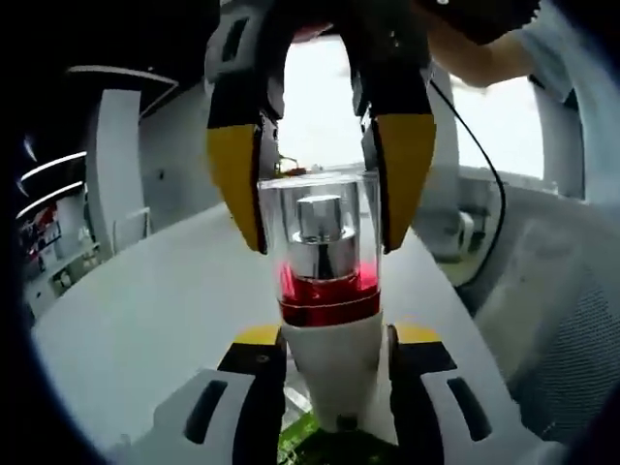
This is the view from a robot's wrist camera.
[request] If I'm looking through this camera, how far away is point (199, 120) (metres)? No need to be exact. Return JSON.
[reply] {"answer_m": 1.8}
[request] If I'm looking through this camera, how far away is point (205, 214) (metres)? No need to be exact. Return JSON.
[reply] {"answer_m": 1.0}
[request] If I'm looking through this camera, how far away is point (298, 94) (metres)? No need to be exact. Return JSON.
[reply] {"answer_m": 1.8}
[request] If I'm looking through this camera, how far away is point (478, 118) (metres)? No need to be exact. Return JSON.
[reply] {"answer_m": 1.5}
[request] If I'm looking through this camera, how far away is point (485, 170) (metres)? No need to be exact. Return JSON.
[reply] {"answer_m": 1.7}
